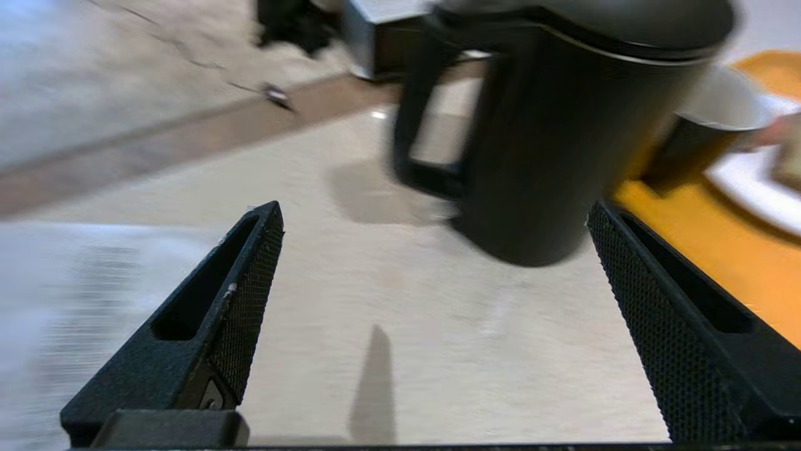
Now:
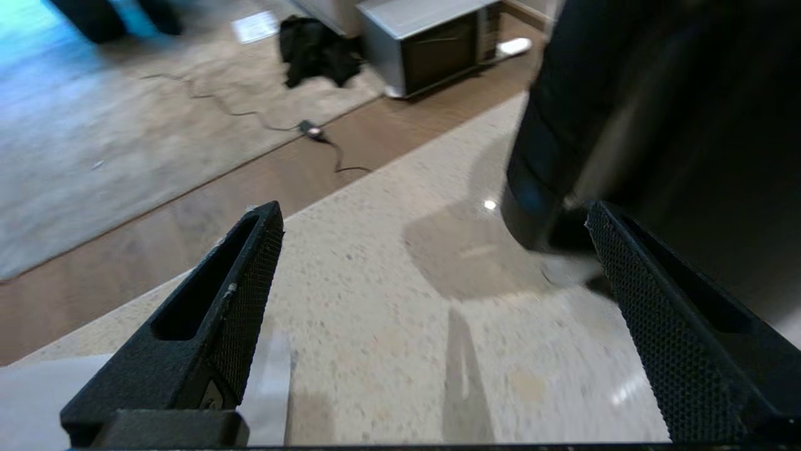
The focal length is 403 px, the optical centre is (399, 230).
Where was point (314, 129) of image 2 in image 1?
[276, 93]
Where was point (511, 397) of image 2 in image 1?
[377, 284]
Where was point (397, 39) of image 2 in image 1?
[369, 21]
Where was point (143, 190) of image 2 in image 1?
[91, 123]
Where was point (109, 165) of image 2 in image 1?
[55, 91]
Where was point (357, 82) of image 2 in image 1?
[327, 57]
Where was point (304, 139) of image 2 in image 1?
[267, 102]
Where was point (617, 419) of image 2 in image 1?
[442, 304]
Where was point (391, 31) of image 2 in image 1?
[366, 13]
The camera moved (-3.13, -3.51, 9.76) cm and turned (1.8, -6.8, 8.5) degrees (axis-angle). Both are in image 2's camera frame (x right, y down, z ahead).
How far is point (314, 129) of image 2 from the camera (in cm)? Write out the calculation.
Same point in image 1: (276, 93)
Lens distortion: small
With the camera's turn undone = (276, 93) rotated by (-1.8, 6.8, -8.5) degrees = (310, 126)
Shift in x = 310 - 314 = -4 px, too small to triangulate
Estimated depth ≈ 157.9 cm
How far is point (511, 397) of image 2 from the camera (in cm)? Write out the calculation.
Same point in image 1: (377, 284)
Lens distortion: small
With the camera's turn undone = (377, 284) rotated by (-1.8, 6.8, -8.5) degrees = (434, 296)
Shift in y = 296 - 397 = -101 px
Pixels from centre = 296 - 230 = 66 px
Depth = (focal length · move down - pixels from centre · move ahead) / shift = (403 · (-3.51) - 66 · 9.76) / (-101) = (-1414.53 - 644.16) / (-101) = -2058.69 / (-101) = 20.4 cm
